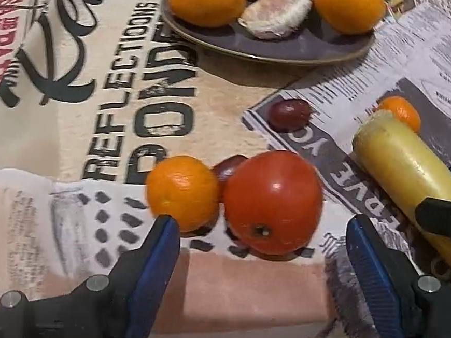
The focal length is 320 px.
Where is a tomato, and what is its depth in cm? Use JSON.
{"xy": [273, 196], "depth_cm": 13.3}
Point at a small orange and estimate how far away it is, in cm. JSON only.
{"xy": [181, 189], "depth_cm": 14.2}
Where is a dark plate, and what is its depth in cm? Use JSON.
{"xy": [316, 44], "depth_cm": 26.4}
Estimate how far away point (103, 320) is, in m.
0.065
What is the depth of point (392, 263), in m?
0.082
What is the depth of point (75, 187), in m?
0.165
